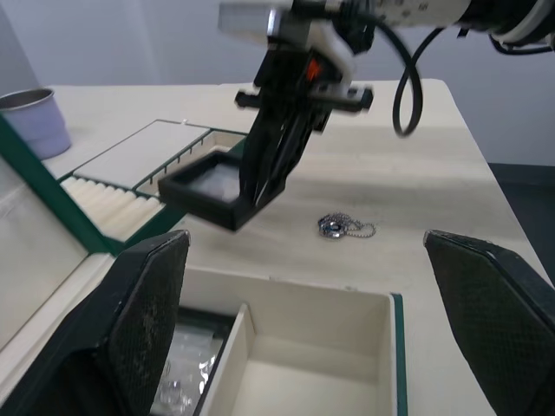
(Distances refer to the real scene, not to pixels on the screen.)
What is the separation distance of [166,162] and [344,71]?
0.239m

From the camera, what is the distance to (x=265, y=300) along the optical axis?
0.195 meters

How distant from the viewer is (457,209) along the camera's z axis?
30.8 centimetres

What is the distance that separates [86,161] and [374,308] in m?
0.386

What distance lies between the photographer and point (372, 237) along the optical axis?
11.37 inches

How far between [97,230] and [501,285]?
208 millimetres

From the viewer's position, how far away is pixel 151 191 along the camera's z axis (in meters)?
0.347

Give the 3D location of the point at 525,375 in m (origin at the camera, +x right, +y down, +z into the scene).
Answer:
(0.046, 0.031, 0.062)

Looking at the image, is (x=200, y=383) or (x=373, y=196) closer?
(x=200, y=383)

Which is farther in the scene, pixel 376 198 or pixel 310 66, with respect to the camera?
pixel 376 198

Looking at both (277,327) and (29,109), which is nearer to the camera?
(277,327)

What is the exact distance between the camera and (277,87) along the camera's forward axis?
0.700ft

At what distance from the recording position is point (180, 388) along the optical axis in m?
0.185

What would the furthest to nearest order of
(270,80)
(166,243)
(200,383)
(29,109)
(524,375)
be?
(29,109) > (270,80) > (200,383) > (166,243) > (524,375)

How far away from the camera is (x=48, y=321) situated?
17.6 centimetres

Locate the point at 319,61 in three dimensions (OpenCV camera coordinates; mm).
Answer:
(26, -90, 209)

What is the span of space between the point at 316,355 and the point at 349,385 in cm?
2.5

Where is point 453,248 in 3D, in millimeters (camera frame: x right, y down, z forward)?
(45, 10, 86)

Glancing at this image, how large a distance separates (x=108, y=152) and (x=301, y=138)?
12.32 inches

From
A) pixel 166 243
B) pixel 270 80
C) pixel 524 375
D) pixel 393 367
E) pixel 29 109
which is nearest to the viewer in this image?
pixel 524 375

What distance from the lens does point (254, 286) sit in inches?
7.48

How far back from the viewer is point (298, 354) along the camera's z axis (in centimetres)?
20.8

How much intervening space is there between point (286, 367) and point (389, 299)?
0.257ft
